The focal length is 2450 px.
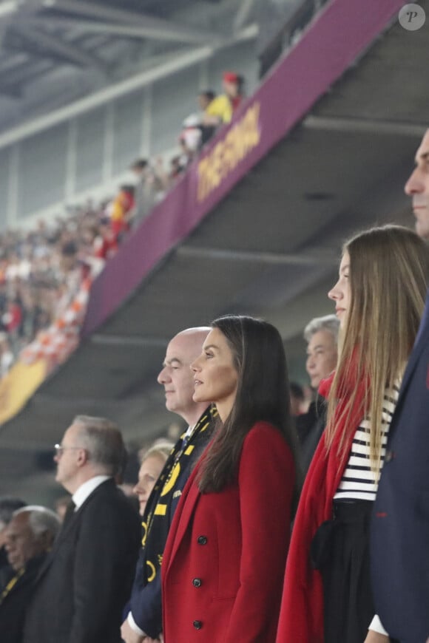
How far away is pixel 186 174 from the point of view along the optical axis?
65.0 ft

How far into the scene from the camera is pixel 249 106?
1616cm

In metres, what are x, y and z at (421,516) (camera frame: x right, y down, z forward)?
(0.38, 0.36, 4.51)

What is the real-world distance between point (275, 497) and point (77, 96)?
44.3 metres

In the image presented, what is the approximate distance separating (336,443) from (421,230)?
847 millimetres

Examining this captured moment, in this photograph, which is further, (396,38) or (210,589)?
(396,38)

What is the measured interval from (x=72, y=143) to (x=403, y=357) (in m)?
46.3

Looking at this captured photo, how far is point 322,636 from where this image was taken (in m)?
5.38

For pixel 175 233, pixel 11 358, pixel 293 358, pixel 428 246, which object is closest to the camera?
pixel 428 246

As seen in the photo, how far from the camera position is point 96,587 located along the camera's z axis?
873cm

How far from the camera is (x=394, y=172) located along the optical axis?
53.3ft

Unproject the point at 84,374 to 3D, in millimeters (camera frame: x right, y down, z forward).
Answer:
(-1526, 622, 28844)

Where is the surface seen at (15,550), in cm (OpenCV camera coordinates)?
(-93, 107, 1145)

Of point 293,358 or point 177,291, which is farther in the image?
point 293,358

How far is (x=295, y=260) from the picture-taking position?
19859 mm

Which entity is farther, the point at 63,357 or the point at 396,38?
the point at 63,357

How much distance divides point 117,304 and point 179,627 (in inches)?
676

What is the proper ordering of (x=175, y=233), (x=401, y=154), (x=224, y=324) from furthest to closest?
(x=175, y=233), (x=401, y=154), (x=224, y=324)

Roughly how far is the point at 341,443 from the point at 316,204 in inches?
474

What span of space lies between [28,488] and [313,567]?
3581cm

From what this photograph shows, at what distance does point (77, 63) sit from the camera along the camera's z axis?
47312 millimetres

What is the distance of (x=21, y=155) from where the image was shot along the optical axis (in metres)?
54.7

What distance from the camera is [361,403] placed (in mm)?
5418
